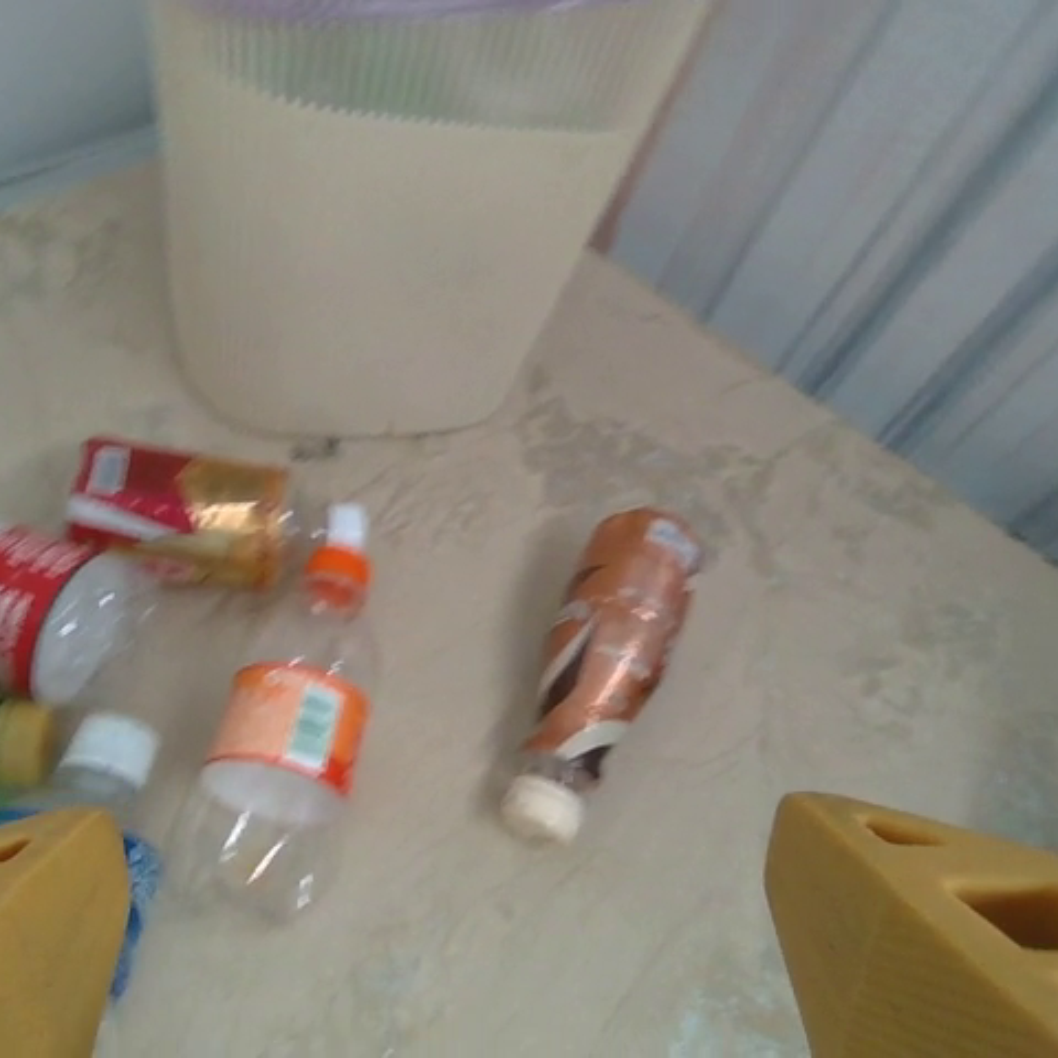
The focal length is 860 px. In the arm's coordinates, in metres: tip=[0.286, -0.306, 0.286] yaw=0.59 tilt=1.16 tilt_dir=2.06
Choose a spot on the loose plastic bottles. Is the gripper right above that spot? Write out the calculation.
Loose plastic bottles: pixel (281, 750)
Where the gripper would land: below the picture
Error right in the picture ≈ -0.010 m
Error up in the picture ≈ 0.103 m
Picture right, in the arm's axes = (cos(yaw), sin(yaw)) = (cos(0.59), sin(0.59)) = (0.831, 0.556)
Picture up, in the arm's axes = (-sin(yaw), cos(yaw)) = (-0.556, 0.831)
Move = error right × picture right + error up × picture up = -0.010 × (0.831, 0.556) + 0.103 × (-0.556, 0.831) = (-0.066, 0.080) m
Goal = tip + move = (0.286, -0.306) + (-0.066, 0.080) = (0.220, -0.226) m
Distance to move = √((-0.066)² + 0.080²) = 0.104 m
Lined up (within 0.02 m)? 0.104 ≥ 0.02, so no
